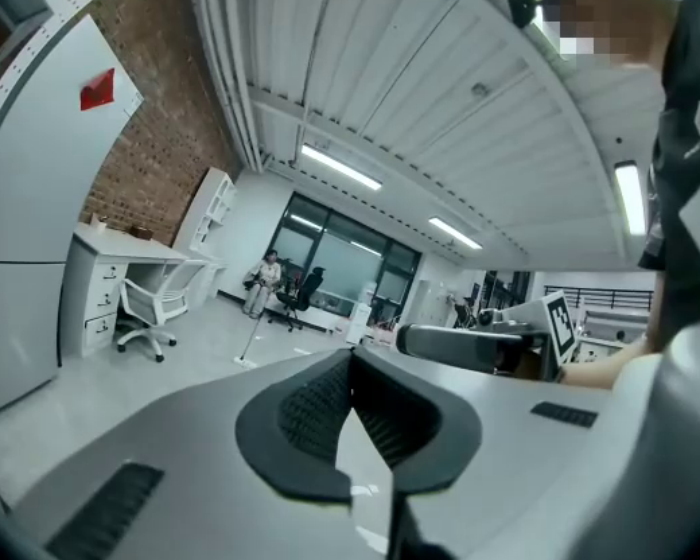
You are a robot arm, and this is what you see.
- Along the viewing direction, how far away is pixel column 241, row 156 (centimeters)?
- 288.7 centimeters
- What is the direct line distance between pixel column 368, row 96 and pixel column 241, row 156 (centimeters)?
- 251.9 centimeters
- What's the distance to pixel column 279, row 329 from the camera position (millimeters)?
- 3192 millimeters
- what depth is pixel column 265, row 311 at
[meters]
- 3.643 meters
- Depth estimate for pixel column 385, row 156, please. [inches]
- 87.1 inches
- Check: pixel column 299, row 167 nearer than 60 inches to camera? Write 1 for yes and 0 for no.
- 0
